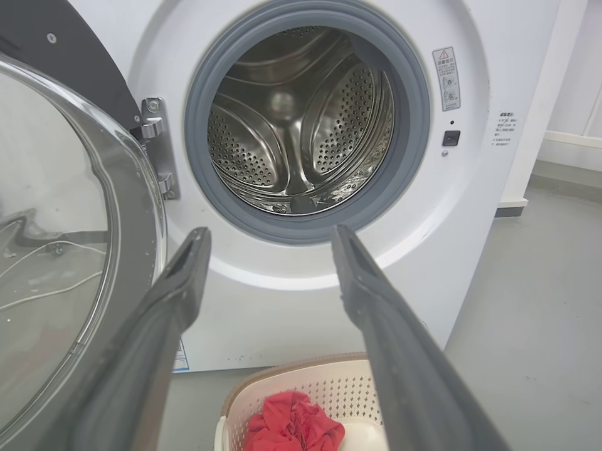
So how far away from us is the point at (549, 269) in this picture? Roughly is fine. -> 98 cm
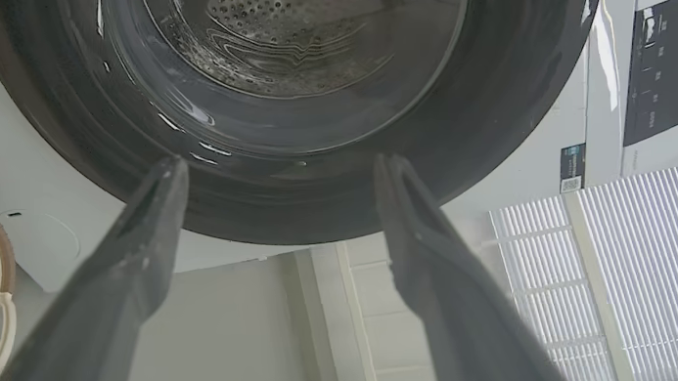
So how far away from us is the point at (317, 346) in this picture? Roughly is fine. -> 198 cm
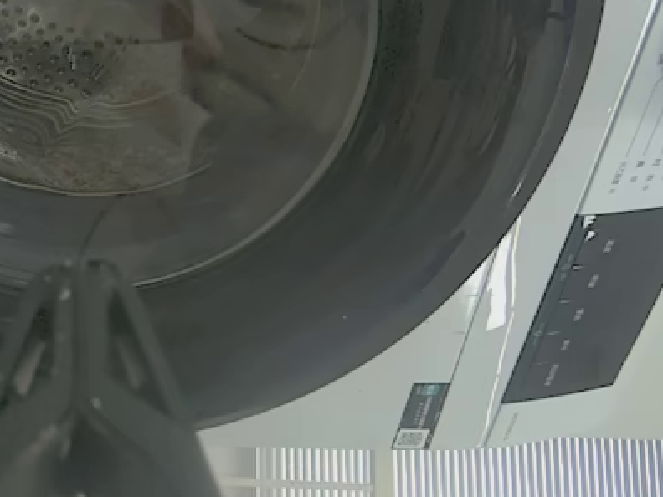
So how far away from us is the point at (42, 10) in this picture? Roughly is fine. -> 45 cm
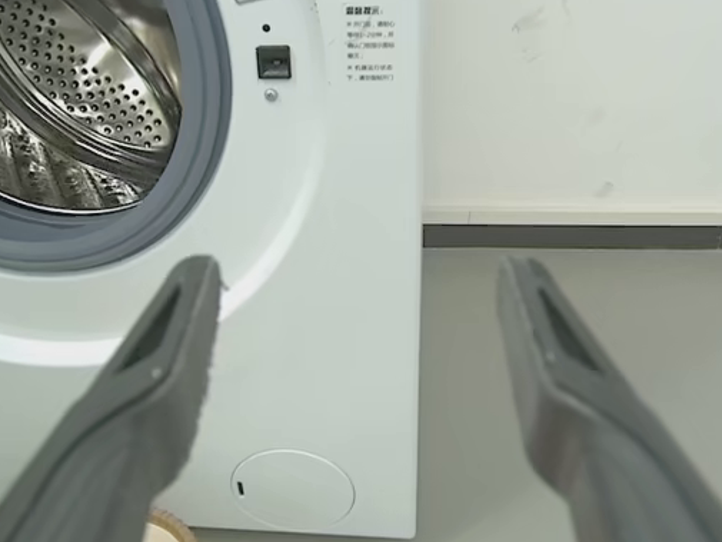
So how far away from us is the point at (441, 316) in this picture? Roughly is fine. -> 102 cm
